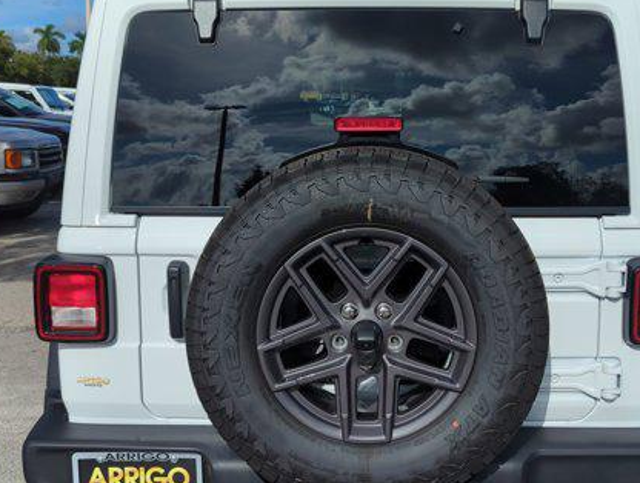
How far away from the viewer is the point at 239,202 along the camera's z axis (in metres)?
2.18

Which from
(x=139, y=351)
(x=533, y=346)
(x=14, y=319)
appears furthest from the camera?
(x=14, y=319)

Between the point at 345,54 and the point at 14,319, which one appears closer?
the point at 345,54

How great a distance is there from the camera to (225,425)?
222cm

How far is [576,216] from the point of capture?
7.82 feet

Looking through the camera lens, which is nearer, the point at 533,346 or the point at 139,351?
the point at 533,346

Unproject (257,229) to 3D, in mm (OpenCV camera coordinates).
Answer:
(-162, -30, 2145)

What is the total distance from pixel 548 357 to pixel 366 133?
85cm

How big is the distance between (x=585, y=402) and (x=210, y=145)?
1.38 metres

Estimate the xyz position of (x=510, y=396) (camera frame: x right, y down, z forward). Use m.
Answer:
(0.50, 0.41, 2.13)

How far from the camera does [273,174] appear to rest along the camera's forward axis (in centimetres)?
217

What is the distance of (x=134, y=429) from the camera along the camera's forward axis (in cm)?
254

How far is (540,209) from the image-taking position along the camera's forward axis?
239 cm

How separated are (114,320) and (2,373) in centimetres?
308

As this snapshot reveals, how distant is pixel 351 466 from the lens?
2185 millimetres

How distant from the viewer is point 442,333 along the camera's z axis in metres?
2.21

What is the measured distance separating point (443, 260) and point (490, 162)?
1.46 ft

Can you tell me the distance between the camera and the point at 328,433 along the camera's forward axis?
224cm

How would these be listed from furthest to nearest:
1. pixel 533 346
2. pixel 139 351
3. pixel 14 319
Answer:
pixel 14 319 → pixel 139 351 → pixel 533 346

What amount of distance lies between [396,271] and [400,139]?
45cm

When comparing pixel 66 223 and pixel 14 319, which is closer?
pixel 66 223

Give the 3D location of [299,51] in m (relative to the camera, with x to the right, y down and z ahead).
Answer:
(-0.06, -0.58, 2.47)

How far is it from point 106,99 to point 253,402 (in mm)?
1013
